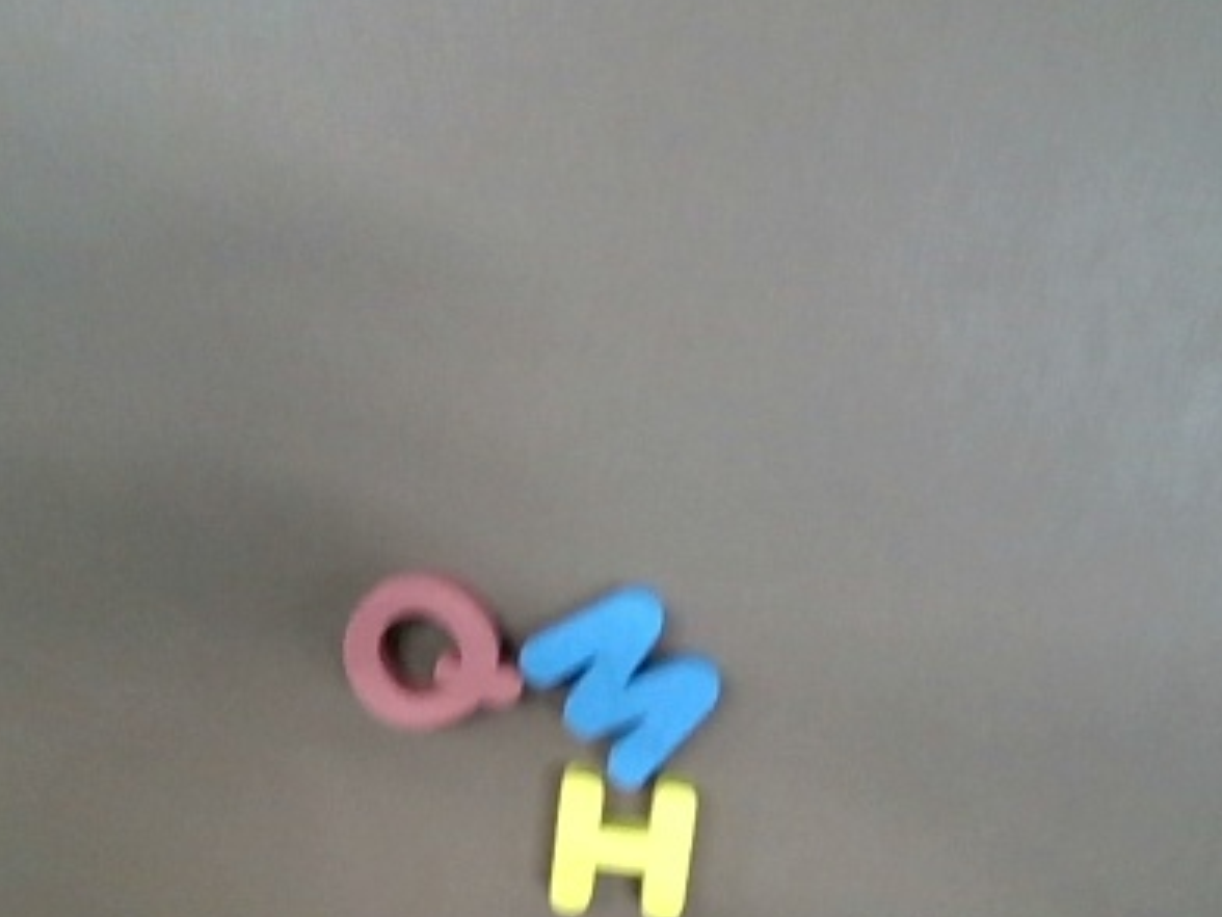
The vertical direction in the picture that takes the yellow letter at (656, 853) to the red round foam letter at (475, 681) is up.
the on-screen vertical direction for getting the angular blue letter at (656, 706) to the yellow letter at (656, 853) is down
